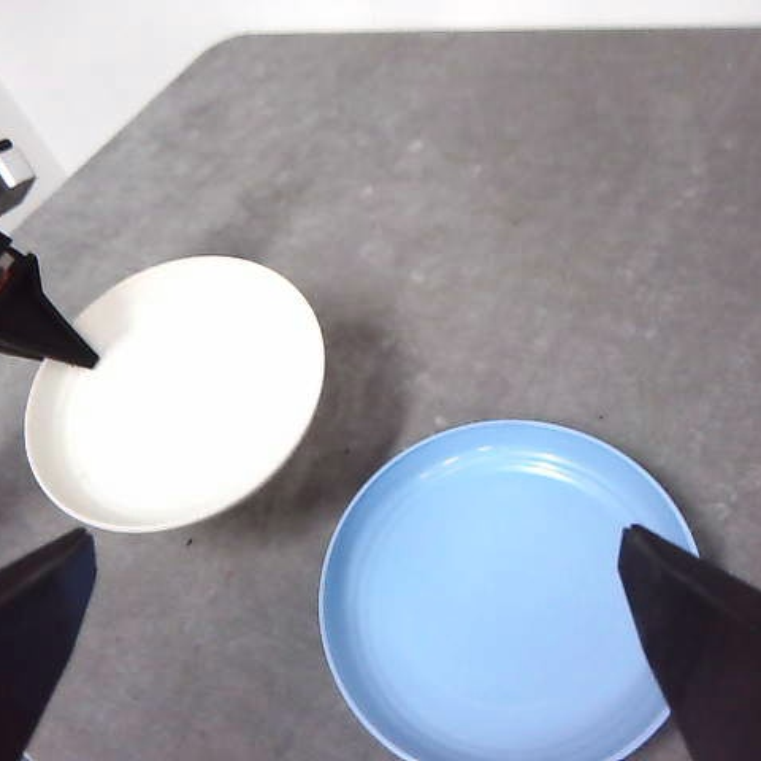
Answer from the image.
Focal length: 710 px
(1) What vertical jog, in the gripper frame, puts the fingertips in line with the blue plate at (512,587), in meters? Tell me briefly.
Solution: 0.176 m down in the tool frame.
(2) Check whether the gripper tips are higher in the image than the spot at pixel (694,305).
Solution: No.
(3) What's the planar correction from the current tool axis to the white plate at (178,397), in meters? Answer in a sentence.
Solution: The sideways and vertical offset from the gripper's axis to the white plate at (178,397) is 0.117 m left and 0.109 m down.
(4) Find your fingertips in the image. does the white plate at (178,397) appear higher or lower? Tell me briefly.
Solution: In the image, the white plate at (178,397) appears higher than the fingertips.
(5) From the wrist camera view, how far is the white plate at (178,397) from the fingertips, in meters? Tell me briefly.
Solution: Roughly 0.365 m.
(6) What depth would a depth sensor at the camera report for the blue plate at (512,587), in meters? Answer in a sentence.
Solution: The blue plate at (512,587) sits about 0.391 m away.
